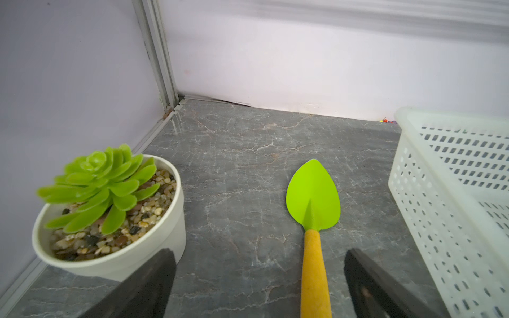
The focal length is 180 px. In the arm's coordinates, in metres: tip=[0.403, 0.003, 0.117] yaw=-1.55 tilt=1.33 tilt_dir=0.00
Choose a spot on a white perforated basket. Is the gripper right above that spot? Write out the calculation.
White perforated basket: at (456, 187)
Spot straight below the gripper: (249, 308)
Error right in the image: about 0.160 m
Error up in the image: about 0.052 m
Image right, in the arm's axes = (cos(yaw), sin(yaw)) = (cos(-1.55), sin(-1.55)) = (0.021, -1.000)
Image up, in the arm's axes = (-sin(yaw), cos(yaw)) = (1.000, 0.021)
Move = error right * image right + error up * image up = 0.160 * (0.021, -1.000) + 0.052 * (1.000, 0.021) = (0.055, -0.159) m
Goal = tip + move = (0.403, 0.003) + (0.055, -0.159) = (0.458, -0.156) m
Distance to move = sqrt(0.055^2 + (-0.159)^2) = 0.168 m
Lined up (within 0.02 m)? 0.168 >= 0.02, so no
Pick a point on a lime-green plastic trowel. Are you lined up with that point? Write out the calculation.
Lime-green plastic trowel: at (313, 206)
Spot straight below the gripper: (249, 308)
Error right in the image: about 0.084 m
Error up in the image: about 0.101 m
Image right, in the arm's axes = (cos(yaw), sin(yaw)) = (cos(-1.55), sin(-1.55)) = (0.021, -1.000)
Image up, in the arm's axes = (-sin(yaw), cos(yaw)) = (1.000, 0.021)
Move = error right * image right + error up * image up = 0.084 * (0.021, -1.000) + 0.101 * (1.000, 0.021) = (0.103, -0.082) m
Goal = tip + move = (0.403, 0.003) + (0.103, -0.082) = (0.506, -0.079) m
Distance to move = sqrt(0.103^2 + (-0.082)^2) = 0.132 m
Lined up (within 0.02 m)? 0.132 >= 0.02, so no
